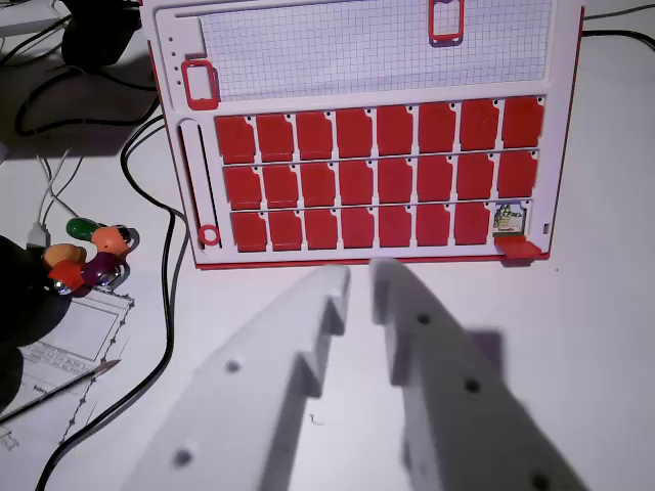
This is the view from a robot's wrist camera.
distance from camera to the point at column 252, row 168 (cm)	29
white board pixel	column 560, row 153
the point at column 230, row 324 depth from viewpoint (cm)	30
